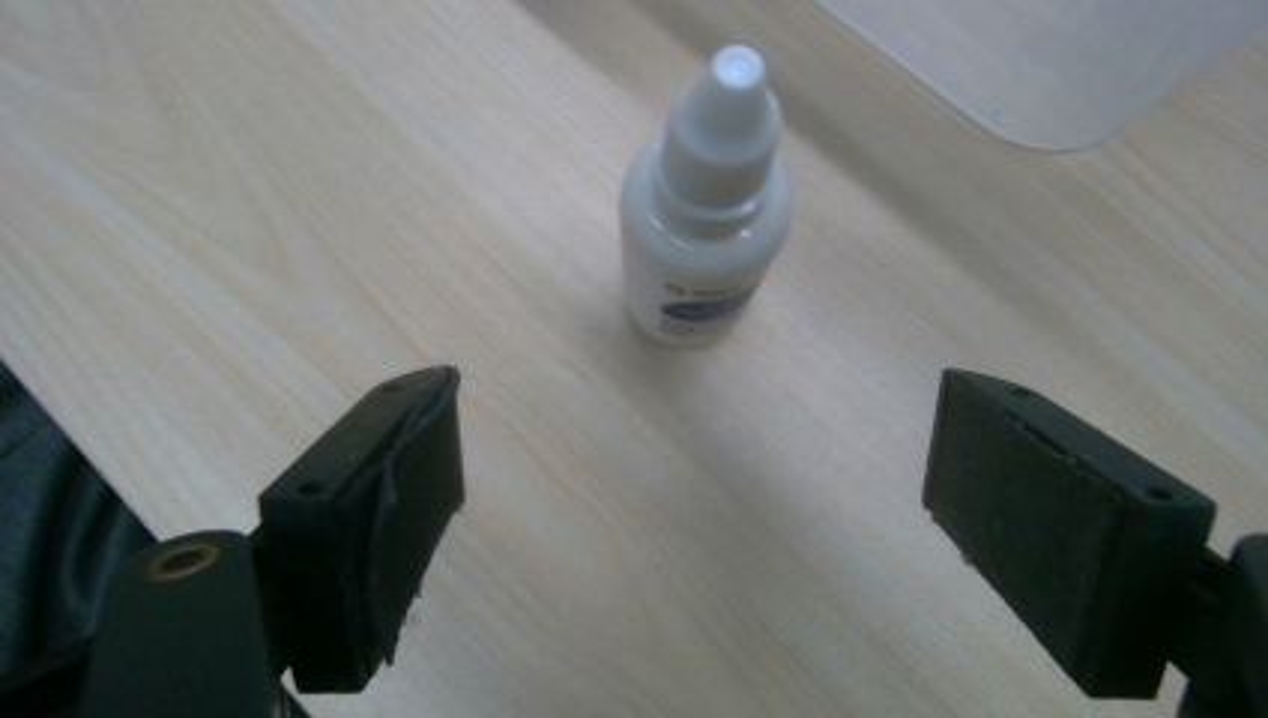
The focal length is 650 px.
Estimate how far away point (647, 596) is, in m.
0.149
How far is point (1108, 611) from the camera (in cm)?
6.6
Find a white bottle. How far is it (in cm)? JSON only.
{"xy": [707, 195], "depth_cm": 9.8}
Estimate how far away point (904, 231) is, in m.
0.167
